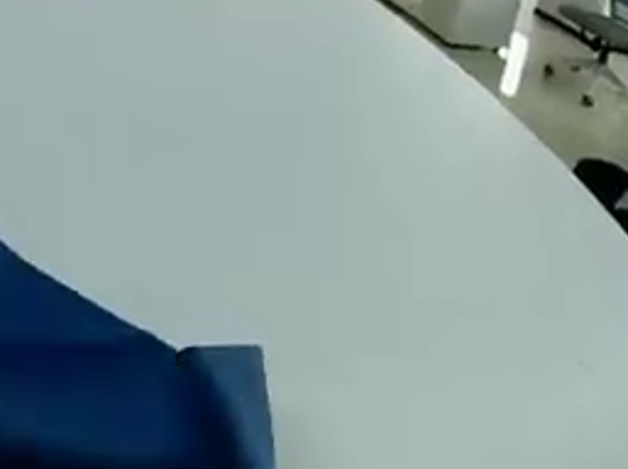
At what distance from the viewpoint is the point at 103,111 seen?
0.306 m

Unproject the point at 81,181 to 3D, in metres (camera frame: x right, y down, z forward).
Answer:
(-0.120, -0.029, 0.250)

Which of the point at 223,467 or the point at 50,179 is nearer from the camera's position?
the point at 223,467

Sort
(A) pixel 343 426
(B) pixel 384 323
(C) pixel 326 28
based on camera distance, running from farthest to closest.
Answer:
(C) pixel 326 28 → (B) pixel 384 323 → (A) pixel 343 426

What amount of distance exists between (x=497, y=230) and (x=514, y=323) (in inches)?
2.34

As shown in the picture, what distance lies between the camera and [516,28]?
314.0 centimetres

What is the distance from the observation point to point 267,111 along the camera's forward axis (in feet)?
1.040

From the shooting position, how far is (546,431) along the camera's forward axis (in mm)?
170

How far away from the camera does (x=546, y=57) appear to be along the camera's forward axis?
280.6 cm

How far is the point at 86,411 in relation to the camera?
0.458 feet

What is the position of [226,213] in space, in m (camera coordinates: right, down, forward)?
(-0.041, -0.010, 0.241)

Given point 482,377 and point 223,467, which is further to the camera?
point 482,377

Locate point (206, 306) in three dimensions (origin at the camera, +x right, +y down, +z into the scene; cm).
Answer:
(-4.2, 2.9, 19.9)

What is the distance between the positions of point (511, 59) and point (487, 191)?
277.6 centimetres

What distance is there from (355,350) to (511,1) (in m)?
2.943

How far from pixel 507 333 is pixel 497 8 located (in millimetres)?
2856

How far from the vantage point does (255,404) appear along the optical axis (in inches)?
5.51

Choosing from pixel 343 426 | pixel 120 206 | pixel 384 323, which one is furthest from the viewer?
pixel 120 206

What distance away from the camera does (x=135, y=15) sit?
445mm

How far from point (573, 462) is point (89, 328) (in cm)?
18.7

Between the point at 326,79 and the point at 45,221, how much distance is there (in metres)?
0.217

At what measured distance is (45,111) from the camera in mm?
304

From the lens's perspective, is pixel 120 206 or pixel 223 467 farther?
pixel 120 206
